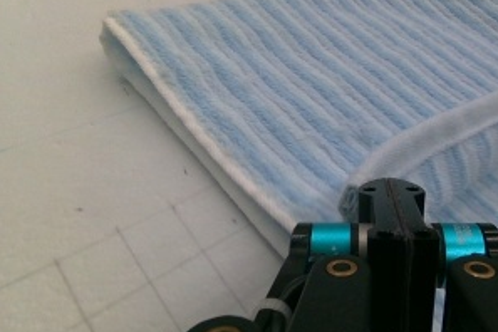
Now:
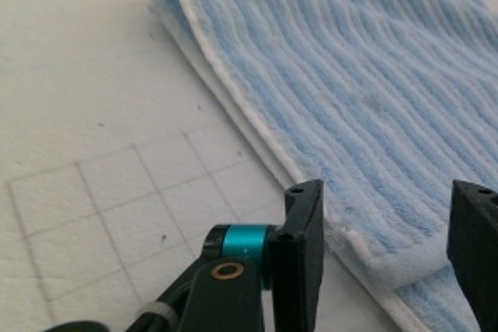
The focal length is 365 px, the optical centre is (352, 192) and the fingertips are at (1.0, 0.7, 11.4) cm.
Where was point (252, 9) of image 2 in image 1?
[215, 53]
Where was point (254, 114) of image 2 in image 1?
[236, 171]
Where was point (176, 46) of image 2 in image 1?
[148, 103]
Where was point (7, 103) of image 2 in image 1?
out of view
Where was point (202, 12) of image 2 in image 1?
[162, 67]
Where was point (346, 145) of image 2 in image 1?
[340, 190]
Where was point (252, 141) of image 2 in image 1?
[241, 204]
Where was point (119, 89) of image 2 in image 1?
[96, 163]
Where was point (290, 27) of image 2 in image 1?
[261, 63]
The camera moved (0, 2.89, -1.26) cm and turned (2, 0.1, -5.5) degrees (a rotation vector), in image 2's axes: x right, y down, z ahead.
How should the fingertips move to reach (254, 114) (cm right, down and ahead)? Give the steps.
Match in image 1: (236, 171)
Lens distortion: small
Without the rotation = (236, 171) rotated by (-2, -0.1, 5.5) degrees = (237, 173)
Disparity in y = 173 − 114 = 59 px
Pixels from centre = 173 − 192 = -19 px
Depth = (focal length × move down − pixels from centre × move ahead) ÷ disparity = (365 × 2.89 − (-19) × (-1.26)) ÷ 59 = (1054.85 − 23.94) ÷ 59 = 1030.91 ÷ 59 = 17.5 cm
Right of the camera = (x − centre x) × depth ÷ focal length = (254 − 352) × 17.5 ÷ 365 = -4.7 cm
Down from the camera = (y − centre y) × depth ÷ focal length = (114 − 192) × 17.5 ÷ 365 = -3.7 cm
From the fingertips = (right, down, depth) − fingertips = (-4.7, -3.7, 17.5) − (1.0, 0.7, 11.4) = (-5.7, -4.4, 6.1) cm
Between the fingers? no
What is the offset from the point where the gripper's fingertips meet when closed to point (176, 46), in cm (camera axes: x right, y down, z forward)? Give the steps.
Match in image 1: (148, 103)
Lens distortion: small
Without the rotation = (148, 103) rotated by (-2, -0.1, 5.5) degrees = (158, 97)
Disparity in y = 97 − 46 = 51 px
Pixels from centre = 97 − 192 = -95 px
Depth = (focal length × move down − pixels from centre × move ahead) ÷ disparity = (365 × 2.89 − (-95) × (-1.26)) ÷ 51 = (1054.85 − 119.7) ÷ 51 = 935.15 ÷ 51 = 18.3 cm
Right of the camera = (x − centre x) × depth ÷ focal length = (176 − 352) × 18.3 ÷ 365 = -8.8 cm
Down from the camera = (y − centre y) × depth ÷ focal length = (46 − 192) × 18.3 ÷ 365 = -7.3 cm
From the fingertips = (right, down, depth) − fingertips = (-8.8, -7.3, 18.3) − (1.0, 0.7, 11.4) = (-9.8, -8.0, 6.9) cm
Between the fingers? no
